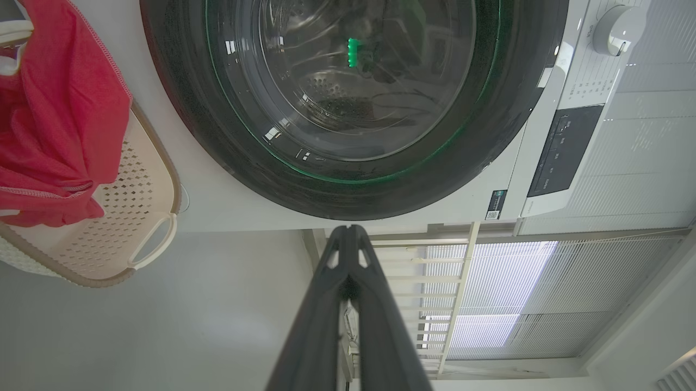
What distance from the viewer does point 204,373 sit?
2.372 feet

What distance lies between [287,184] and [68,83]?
0.29 metres

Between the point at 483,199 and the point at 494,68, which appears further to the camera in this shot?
the point at 483,199

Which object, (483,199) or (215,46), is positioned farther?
(483,199)

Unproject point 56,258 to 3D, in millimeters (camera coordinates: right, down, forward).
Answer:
(-406, 95, 344)

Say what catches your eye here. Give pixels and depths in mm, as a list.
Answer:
- door (489, 152): 358 mm
- control panel (566, 152): 423 mm

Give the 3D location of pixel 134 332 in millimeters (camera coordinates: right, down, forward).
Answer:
(-430, 288, 510)

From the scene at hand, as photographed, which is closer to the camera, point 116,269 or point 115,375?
point 116,269

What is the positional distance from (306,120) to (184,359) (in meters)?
0.68

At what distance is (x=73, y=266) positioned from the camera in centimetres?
33.7

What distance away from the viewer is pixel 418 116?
1.290ft

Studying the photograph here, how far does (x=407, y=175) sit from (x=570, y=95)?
0.847 feet

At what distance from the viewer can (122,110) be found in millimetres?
353

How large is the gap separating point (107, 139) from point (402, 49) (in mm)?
428

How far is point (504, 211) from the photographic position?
1.570ft

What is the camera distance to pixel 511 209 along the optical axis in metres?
0.48

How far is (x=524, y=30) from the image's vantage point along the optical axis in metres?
0.28

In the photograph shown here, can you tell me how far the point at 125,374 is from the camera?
47.9 cm
